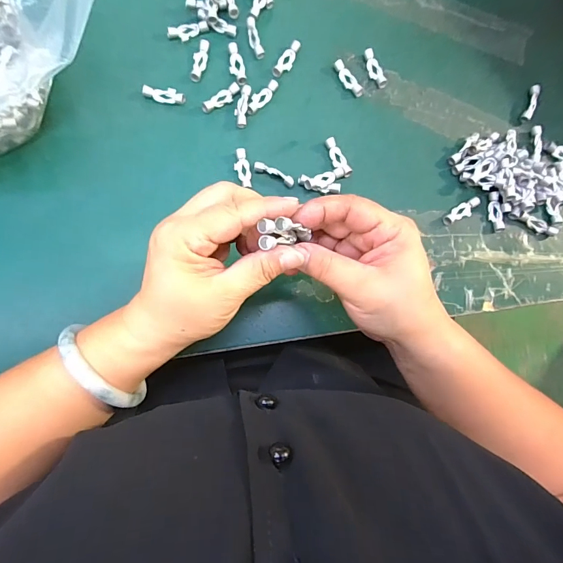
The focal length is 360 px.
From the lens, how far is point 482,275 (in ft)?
1.07

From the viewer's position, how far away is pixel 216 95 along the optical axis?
0.33 m

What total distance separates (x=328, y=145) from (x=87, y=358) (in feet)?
0.84

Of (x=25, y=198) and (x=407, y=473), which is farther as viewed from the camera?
(x=25, y=198)

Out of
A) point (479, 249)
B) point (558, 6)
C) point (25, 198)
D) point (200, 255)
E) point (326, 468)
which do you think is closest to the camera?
point (326, 468)

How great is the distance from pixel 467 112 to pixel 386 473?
33.6 centimetres

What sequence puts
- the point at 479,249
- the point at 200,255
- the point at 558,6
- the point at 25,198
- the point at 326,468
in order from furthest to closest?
1. the point at 558,6
2. the point at 479,249
3. the point at 25,198
4. the point at 200,255
5. the point at 326,468

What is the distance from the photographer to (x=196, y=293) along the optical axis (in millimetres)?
207

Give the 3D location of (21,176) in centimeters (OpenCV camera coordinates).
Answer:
(-21.5, -8.7, 30.0)

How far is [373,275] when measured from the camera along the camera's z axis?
0.22 metres

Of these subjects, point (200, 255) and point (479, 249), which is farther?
point (479, 249)

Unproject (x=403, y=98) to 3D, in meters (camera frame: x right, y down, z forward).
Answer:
(0.117, -0.175, 0.346)

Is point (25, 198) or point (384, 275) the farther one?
point (25, 198)

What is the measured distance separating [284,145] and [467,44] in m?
0.22

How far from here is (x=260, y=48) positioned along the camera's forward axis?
1.096 ft

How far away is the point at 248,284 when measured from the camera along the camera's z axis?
0.22 metres

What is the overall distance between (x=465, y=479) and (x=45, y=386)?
23.9 cm

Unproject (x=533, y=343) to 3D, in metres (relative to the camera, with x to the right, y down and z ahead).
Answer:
(0.772, 0.191, 1.109)

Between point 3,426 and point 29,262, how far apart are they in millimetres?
140

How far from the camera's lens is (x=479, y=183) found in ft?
1.08

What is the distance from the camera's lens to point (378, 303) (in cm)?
21.9

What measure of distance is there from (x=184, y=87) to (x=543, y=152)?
342 millimetres

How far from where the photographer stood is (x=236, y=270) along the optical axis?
0.22 meters
